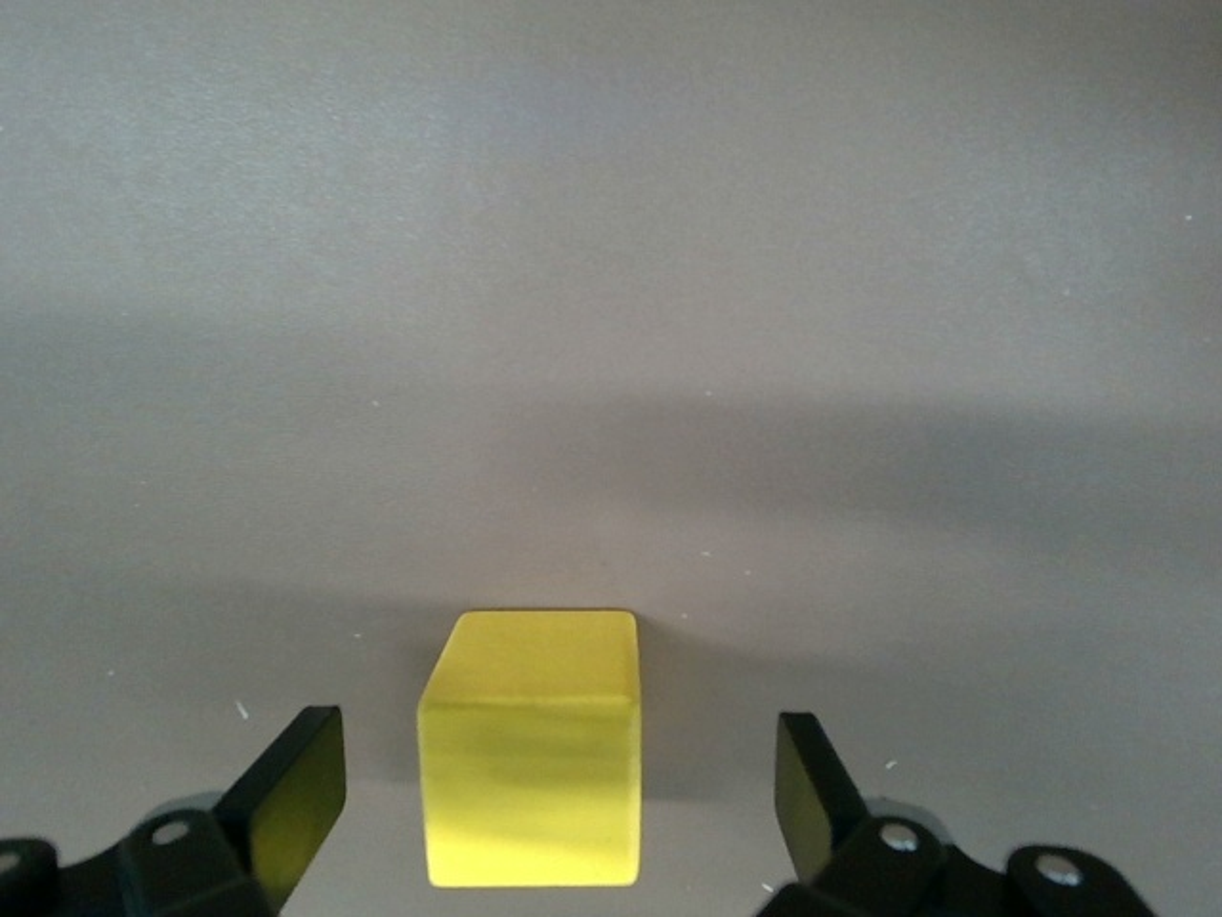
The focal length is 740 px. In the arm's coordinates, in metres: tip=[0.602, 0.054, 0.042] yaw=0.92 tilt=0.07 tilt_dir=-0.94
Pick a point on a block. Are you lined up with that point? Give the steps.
Block: pixel (531, 746)
Spot straight below the gripper: (567, 729)
Gap right in the image ≈ -0.008 m
Gap up in the image ≈ -0.003 m
Image right, in the arm's axes = (cos(yaw), sin(yaw)) = (cos(0.92), sin(0.92)) = (0.606, 0.796)
Image up, in the arm's axes = (-sin(yaw), cos(yaw)) = (-0.796, 0.606)
Move = gap right · image right + gap up · image up = -0.008 · (0.606, 0.796) + (-0.003) · (-0.796, 0.606) = (-0.002, -0.008) m
Goal = tip + move = (0.602, 0.054) + (-0.002, -0.008) = (0.600, 0.046) m
Distance to move = √((-0.002)² + (-0.008)²) = 0.008 m
Lined up (within 0.02 m)? 0.008 < 0.02, so yes
